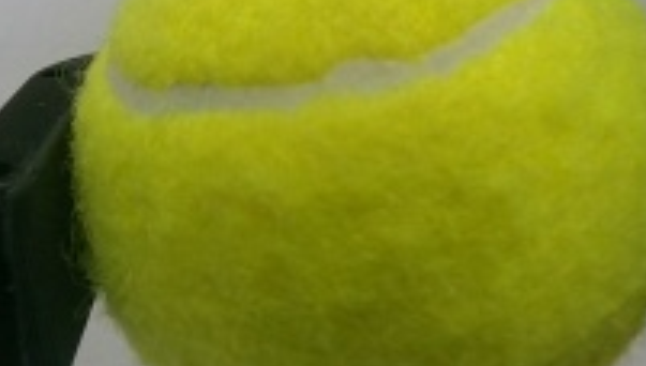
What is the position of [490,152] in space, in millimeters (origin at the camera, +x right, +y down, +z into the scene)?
(15, -3, 63)

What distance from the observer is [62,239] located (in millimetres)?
86

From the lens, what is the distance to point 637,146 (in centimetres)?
7.0

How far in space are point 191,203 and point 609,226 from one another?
0.04m

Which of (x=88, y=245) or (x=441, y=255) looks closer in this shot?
(x=441, y=255)

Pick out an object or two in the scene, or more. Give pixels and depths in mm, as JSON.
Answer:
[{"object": "yellow tennis ball", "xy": [384, 162], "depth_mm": 63}]

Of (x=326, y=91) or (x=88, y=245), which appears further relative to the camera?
(x=88, y=245)

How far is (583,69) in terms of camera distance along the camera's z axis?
0.07 metres

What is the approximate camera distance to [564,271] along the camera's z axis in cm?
6.7

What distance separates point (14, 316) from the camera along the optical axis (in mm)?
79

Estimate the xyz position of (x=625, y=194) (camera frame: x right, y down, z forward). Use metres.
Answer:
(0.030, 0.001, 0.069)

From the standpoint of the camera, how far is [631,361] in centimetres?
18.8

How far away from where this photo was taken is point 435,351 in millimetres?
67

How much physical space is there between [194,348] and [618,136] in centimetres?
4.8

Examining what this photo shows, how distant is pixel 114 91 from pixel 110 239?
16 millimetres

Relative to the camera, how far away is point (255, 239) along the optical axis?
0.215 ft

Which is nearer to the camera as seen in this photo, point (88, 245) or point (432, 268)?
point (432, 268)
